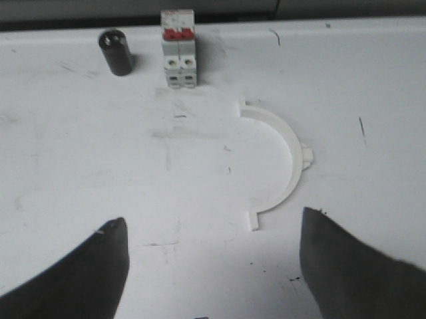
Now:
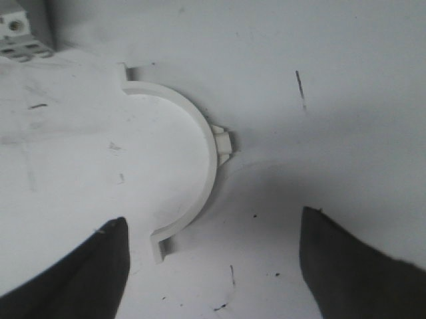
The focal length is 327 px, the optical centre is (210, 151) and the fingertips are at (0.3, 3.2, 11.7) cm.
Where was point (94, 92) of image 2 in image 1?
[218, 112]
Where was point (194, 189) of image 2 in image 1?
[279, 186]
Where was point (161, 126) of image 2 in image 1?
[260, 140]
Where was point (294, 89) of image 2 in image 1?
[357, 129]
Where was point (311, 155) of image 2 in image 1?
[369, 175]
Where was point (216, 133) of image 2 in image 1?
[303, 147]
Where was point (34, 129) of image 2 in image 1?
[175, 130]
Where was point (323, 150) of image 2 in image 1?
[378, 173]
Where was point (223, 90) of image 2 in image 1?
[308, 122]
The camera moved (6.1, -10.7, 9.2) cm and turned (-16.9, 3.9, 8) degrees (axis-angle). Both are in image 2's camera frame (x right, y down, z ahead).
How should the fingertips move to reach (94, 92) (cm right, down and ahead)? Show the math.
Match in image 1: (218, 112)
Lens distortion: small
With the camera's turn undone = (218, 112) rotated by (16.9, -3.9, -8) degrees = (182, 8)
Parallax in x = 182 - 94 = 88 px
Pixels from centre = 182 - 210 = -28 px
Depth = (focal length * move right - pixels from centre * move ahead) / parallax = (327 * 6.1 - (-28) * 9.2) / 88 = (1994.7 - (-257.6)) / 88 = 2252.3 / 88 = 25.6 cm
Right of the camera = (x - centre x) * depth / focal length = (94 - 210) * 25.6 / 327 = -9.1 cm
Down from the camera = (y - centre y) * depth / focal length = (92 - 151) * 25.6 / 327 = -4.6 cm
Offset = (right, down, depth) - fingertips = (-9.1, -4.6, 25.6) - (0.3, 3.2, 11.7) = (-9.4, -7.8, 13.9) cm
Between the fingers? no
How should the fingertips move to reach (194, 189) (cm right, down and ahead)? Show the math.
Match in image 1: (279, 186)
Lens distortion: small
With the camera's turn undone = (279, 186) rotated by (16.9, -3.9, -8) degrees = (254, 81)
Parallax in y = 81 - 189 = -108 px
Pixels from centre = 81 - 151 = -70 px
Depth = (focal length * move down - pixels from centre * move ahead) / parallax = (327 * (-10.7) - (-70) * 9.2) / (-108) = (-3498.9 - (-644)) / (-108) = -2854.9 / (-108) = 26.4 cm
Right of the camera = (x - centre x) * depth / focal length = (194 - 210) * 26.4 / 327 = -1.3 cm
Down from the camera = (y - centre y) * depth / focal length = (189 - 151) * 26.4 / 327 = 3.1 cm
Offset = (right, down, depth) - fingertips = (-1.3, 3.1, 26.4) - (0.3, 3.2, 11.7) = (-1.6, -0.1, 14.7) cm
Between the fingers? no
